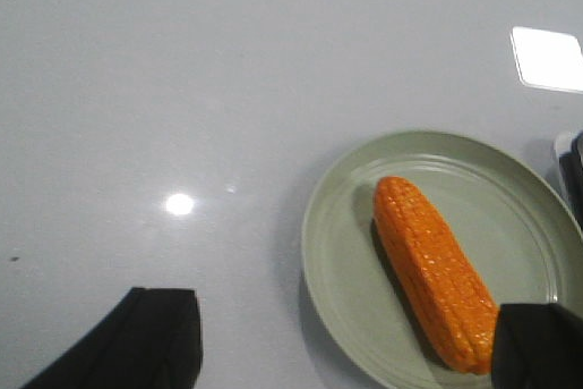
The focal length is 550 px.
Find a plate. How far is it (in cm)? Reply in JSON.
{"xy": [517, 234], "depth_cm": 39.9}
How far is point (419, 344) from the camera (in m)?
0.342
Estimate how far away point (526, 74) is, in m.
0.500
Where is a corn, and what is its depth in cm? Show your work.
Pixel: (455, 307)
Opposite edges: (405, 293), (465, 257)
Span in the image = √((465 − 405)² + (293 − 257)²) = 70 px
Physical span ≈ 4.3 cm
Depth = focal length × physical span / span in the image = 550 × 4.3 / 70 = 33.8 cm
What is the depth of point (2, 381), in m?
0.290
